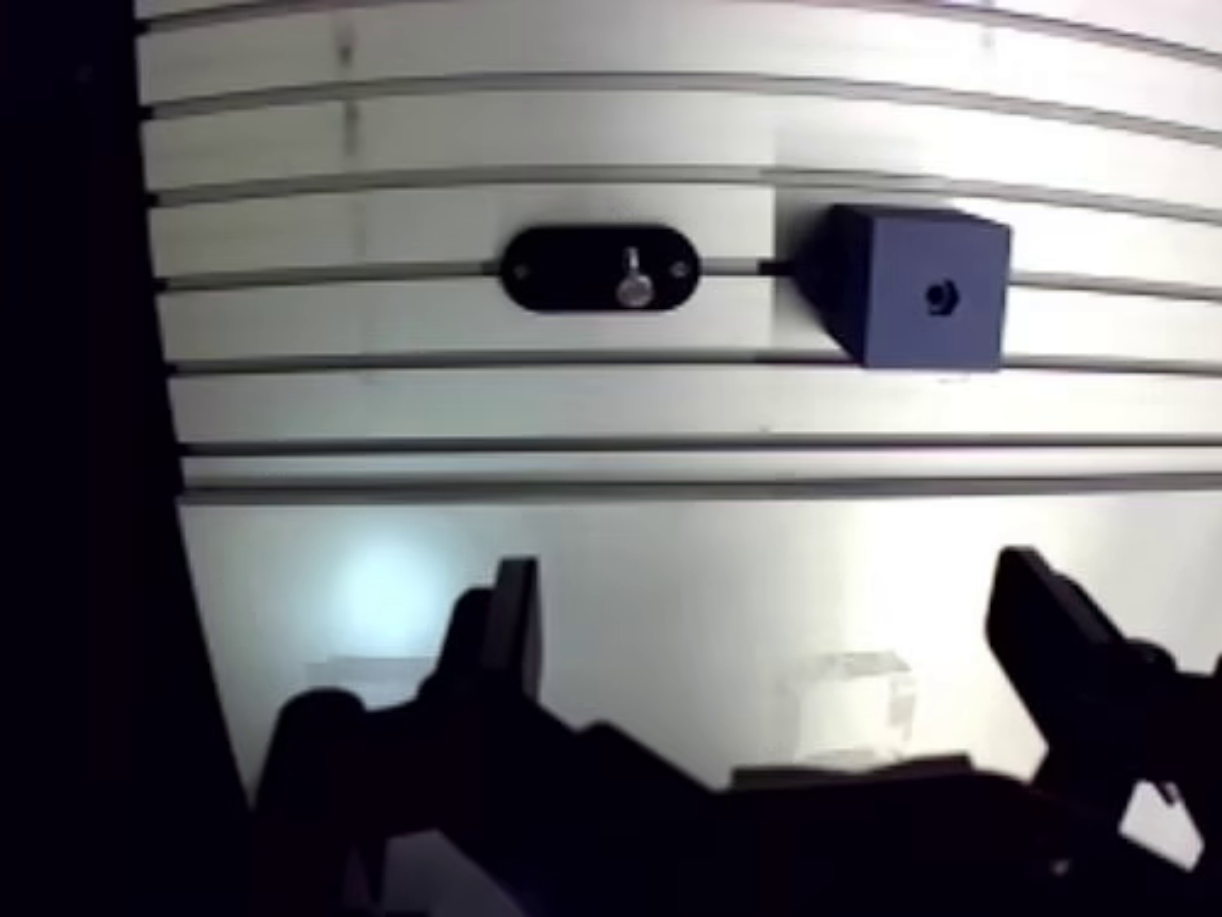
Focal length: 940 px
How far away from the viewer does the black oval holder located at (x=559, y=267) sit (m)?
About 0.478 m

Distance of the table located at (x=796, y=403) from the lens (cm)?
About 52.1 cm

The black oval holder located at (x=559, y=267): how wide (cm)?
About 4.5 cm

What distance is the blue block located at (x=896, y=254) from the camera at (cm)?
About 42.1 cm

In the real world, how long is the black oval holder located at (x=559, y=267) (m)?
About 0.107 m

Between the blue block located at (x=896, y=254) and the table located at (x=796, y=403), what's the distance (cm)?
About 12.3 cm

